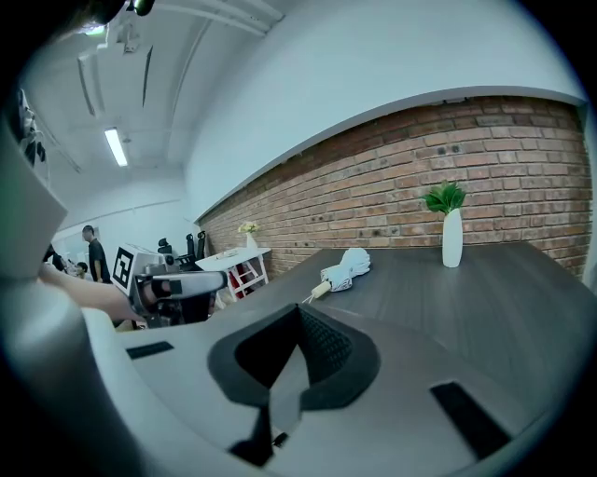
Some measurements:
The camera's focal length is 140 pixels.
**Question:** What's the 3D distance the spot at (219, 269) to the spot at (219, 168) in centimetres? Return JSON.
**Answer:** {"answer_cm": 122.8}

**Question:** What's the 3D distance the umbrella at (346, 269) to the spot at (414, 245) in centimetres? Return JSON.
**Answer:** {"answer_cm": 44.9}

**Question:** What's the 3D distance the spot at (364, 259) to the spot at (423, 258) in centimetres? Return JSON.
**Answer:** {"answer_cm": 27.6}

**Question:** What's the 3D distance the spot at (319, 239) to the spot at (197, 214) in centimetres? Return JSON.
**Answer:** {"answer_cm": 297.2}

**Question:** At what distance from the camera does the spot at (414, 245) appear in centimetres? Return JSON.
**Answer:** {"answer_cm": 60.2}

**Question:** ok so the umbrella at (346, 269) and the spot at (319, 239), which one is further away from the camera in this shot
Return JSON.
**Answer:** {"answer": "spot at (319, 239)"}

**Question:** Compute the depth of the spot at (423, 258) in camera coordinates. Give it in centimetres. Return JSON.
**Answer:** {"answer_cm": 48.2}

